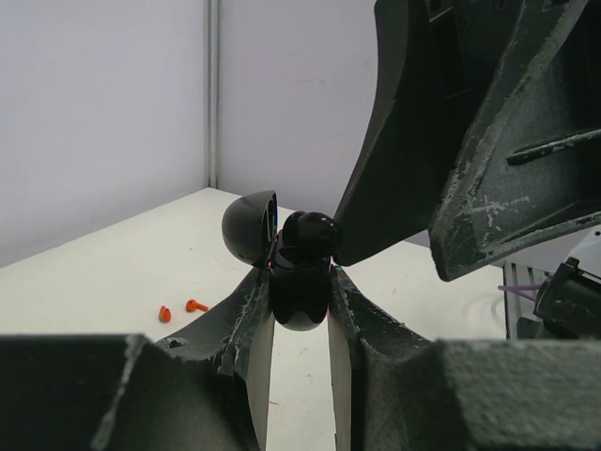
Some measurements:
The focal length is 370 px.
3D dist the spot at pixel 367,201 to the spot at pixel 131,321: 17 inches.
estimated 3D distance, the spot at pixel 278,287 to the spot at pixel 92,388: 4 inches.
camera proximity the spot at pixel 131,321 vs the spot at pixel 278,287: The spot at pixel 278,287.
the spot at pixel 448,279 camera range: 3 inches.
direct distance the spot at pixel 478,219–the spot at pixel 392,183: 2 inches.
